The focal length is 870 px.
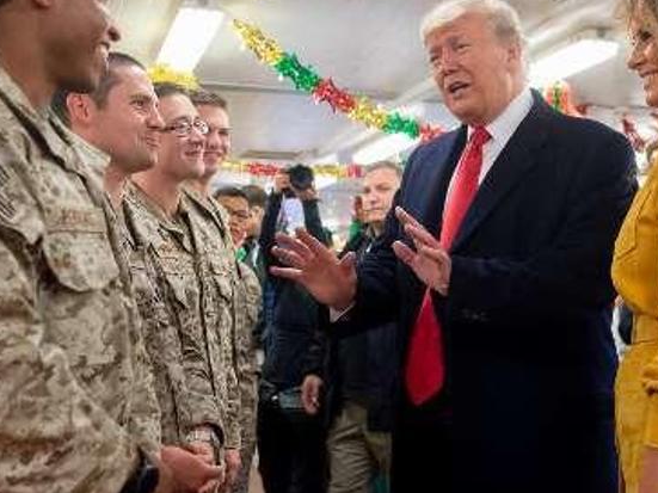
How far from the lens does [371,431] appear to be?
3.49 metres

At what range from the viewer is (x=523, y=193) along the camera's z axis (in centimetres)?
187

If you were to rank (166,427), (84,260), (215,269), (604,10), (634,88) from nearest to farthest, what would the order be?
1. (84,260)
2. (166,427)
3. (215,269)
4. (604,10)
5. (634,88)

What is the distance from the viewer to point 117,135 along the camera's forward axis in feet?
7.61

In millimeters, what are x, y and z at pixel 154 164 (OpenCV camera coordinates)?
(-485, -229, 2401)

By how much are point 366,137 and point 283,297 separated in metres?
7.92

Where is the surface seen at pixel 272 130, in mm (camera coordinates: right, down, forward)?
(-719, -1481, 11084)

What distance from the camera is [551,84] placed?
730 cm

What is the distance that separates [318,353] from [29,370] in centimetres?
283

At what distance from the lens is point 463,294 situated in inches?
69.2

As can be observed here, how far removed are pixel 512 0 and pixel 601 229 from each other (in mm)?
4801

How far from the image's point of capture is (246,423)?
312 cm

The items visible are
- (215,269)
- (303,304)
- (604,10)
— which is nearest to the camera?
(215,269)

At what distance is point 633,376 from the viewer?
4.65 feet

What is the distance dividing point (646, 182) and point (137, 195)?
149 cm

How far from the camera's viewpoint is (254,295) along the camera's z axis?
348 centimetres

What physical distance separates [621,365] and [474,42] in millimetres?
912

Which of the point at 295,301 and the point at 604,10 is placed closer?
the point at 295,301

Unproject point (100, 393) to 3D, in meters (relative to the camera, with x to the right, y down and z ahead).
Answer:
(-0.31, 0.20, 1.18)

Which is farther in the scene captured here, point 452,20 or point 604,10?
point 604,10

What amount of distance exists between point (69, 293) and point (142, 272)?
961 millimetres

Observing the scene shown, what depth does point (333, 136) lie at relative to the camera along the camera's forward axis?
11680mm

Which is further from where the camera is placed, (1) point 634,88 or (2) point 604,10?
(1) point 634,88
